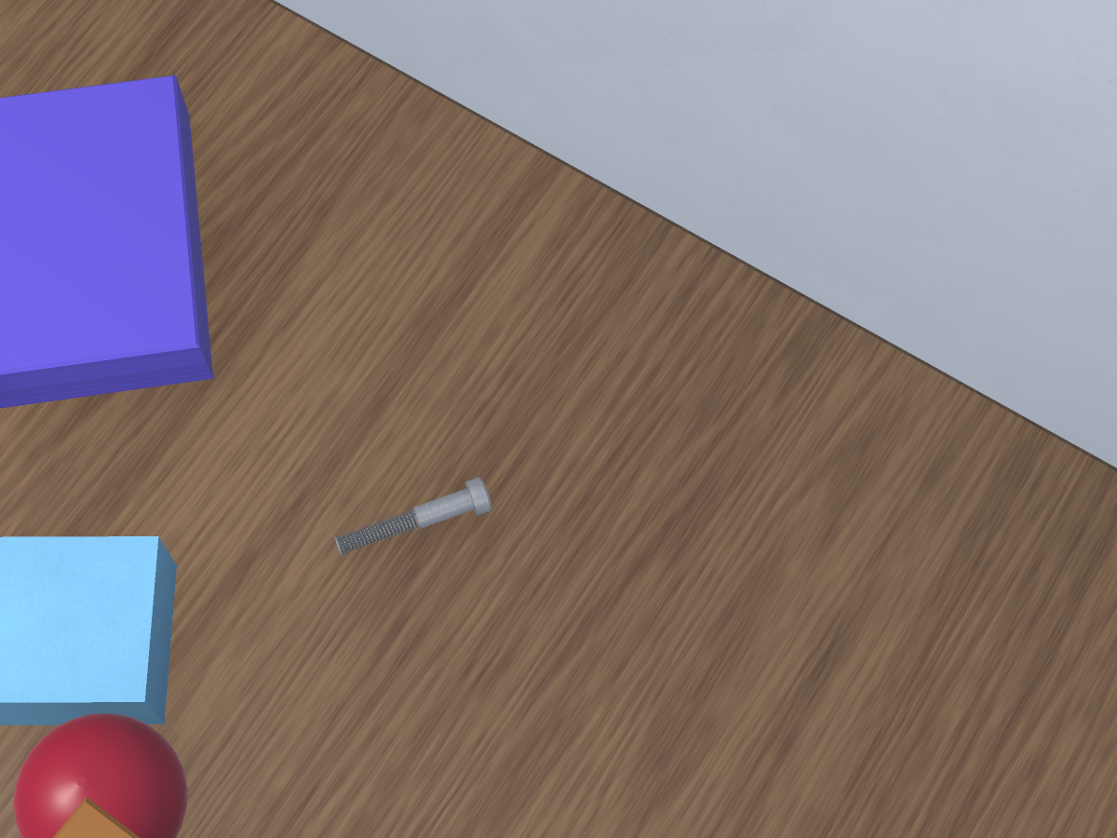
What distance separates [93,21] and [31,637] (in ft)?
0.642

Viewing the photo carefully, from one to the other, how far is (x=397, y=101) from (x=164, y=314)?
0.100m

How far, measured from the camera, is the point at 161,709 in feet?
1.483

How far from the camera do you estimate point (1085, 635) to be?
1.526 ft

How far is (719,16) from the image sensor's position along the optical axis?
2.777ft

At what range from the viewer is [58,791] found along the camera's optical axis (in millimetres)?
410

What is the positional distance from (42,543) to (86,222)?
0.091 m

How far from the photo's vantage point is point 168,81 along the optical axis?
0.502 metres

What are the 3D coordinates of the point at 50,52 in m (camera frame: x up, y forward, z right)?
(0.107, 0.531, -0.149)

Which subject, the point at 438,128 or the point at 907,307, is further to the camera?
the point at 907,307

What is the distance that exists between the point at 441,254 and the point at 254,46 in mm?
89

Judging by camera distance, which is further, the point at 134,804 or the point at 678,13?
the point at 678,13

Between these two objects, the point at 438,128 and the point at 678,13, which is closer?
the point at 438,128

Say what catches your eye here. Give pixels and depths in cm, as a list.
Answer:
- bolt (421, 516): 46.9 cm

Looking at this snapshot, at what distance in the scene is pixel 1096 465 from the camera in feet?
1.585

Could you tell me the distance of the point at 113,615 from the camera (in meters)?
0.442

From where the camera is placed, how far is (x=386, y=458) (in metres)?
0.483

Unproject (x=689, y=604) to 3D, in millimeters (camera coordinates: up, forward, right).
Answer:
(-48, 468, 34)
